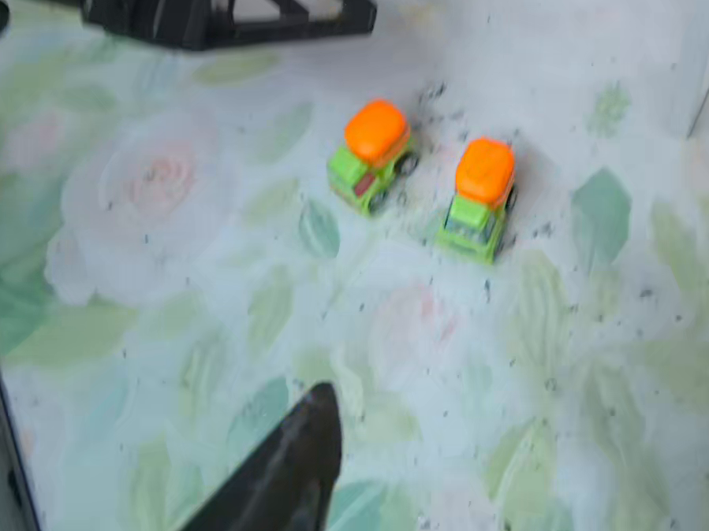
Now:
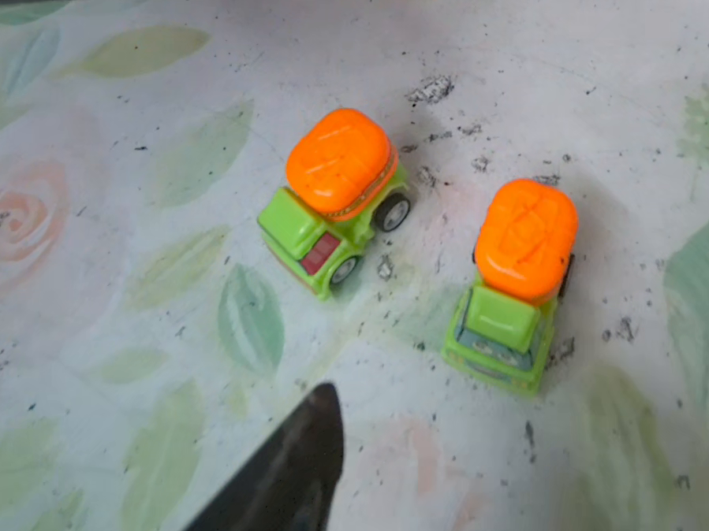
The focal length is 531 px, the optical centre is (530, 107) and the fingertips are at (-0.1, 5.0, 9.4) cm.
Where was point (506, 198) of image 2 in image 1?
[474, 147]
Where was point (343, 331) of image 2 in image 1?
[376, 234]
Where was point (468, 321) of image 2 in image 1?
[449, 216]
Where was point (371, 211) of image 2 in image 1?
[393, 162]
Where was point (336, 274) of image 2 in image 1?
[372, 200]
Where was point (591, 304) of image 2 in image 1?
[527, 217]
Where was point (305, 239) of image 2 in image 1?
[355, 174]
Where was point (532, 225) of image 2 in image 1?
[488, 159]
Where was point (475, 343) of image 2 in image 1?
[453, 228]
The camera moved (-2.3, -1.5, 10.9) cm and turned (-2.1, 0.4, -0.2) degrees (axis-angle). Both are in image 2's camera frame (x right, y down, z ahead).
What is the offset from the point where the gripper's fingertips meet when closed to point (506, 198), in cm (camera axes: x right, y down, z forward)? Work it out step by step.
Same point in image 1: (474, 147)
Lens distortion: small
Corrected for the turn = (474, 147) rotated by (2.1, -0.4, 0.2) degrees = (470, 127)
Disparity in y = 127 − 198 = -71 px
Pixels from centre = 127 − 107 = 20 px
Depth = (focal length × move down − pixels from centre × move ahead) ÷ disparity = (531 × (-1.5) − 20 × 10.9) ÷ (-71) = (-796.5 − 218) ÷ (-71) = -1014.5 ÷ (-71) = 14.3 cm
Right of the camera = (x − centre x) × depth ÷ focal length = (506 − 530) × 14.3 ÷ 531 = -0.6 cm
Down from the camera = (y − centre y) × depth ÷ focal length = (198 − 107) × 14.3 ÷ 531 = 2.5 cm
From the fingertips = (right, down, depth) − fingertips = (-0.6, 2.5, 14.3) − (-0.1, 5.0, 9.4) = (-0.5, -2.5, 4.9) cm
Between the fingers? no
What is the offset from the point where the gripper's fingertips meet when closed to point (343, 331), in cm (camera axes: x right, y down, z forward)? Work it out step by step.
Same point in image 1: (376, 234)
Lens distortion: small
Corrected for the turn = (376, 234) rotated by (2.1, -0.4, 0.2) degrees = (373, 213)
Disparity in y = 213 − 331 = -118 px
Pixels from centre = 213 − 107 = 106 px
Depth = (focal length × move down − pixels from centre × move ahead) ÷ disparity = (531 × (-1.5) − 106 × 10.9) ÷ (-118) = (-796.5 − 1155.4) ÷ (-118) = -1951.9 ÷ (-118) = 16.5 cm
Right of the camera ≈ -5.8 cm
Down from the camera ≈ 6.5 cm
From the fingertips = (right, down, depth) − fingertips = (-5.8, 6.5, 16.5) − (-0.1, 5.0, 9.4) = (-5.7, 1.5, 7.1) cm
Between the fingers? no
